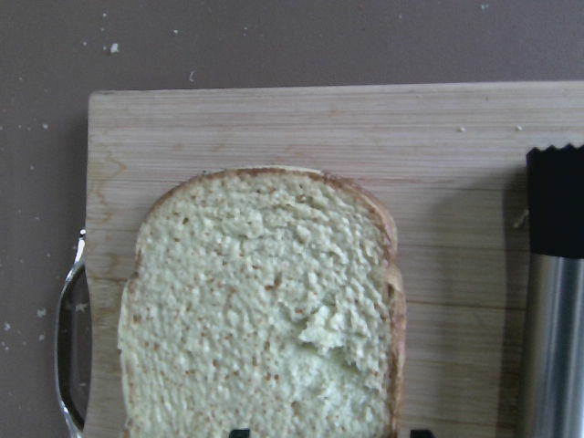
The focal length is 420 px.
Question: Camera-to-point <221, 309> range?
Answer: around 160 millimeters

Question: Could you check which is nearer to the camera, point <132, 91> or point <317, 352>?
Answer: point <317, 352>

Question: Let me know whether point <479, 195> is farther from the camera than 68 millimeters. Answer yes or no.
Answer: yes

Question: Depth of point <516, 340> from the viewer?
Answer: around 159 millimeters

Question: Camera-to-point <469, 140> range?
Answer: around 162 millimeters

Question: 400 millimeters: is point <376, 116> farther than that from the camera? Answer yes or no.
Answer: no

